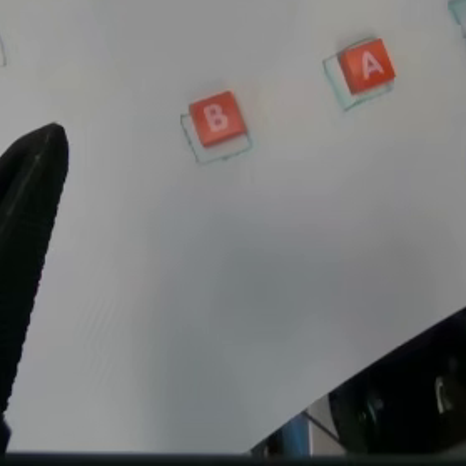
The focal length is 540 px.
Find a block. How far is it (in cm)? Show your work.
Location: (212, 112)
Endpoints: (193, 127), (239, 111)
Apparent size = √((239 − 193)² + (127 − 111)²) = 49 px
Actual size ≈ 3.2 cm
Distance = focal length × actual size ÷ apparent size = 540 × 3.2 ÷ 49 = 35.3 cm
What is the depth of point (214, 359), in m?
0.370
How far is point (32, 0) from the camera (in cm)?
36.6
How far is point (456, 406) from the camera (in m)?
0.411
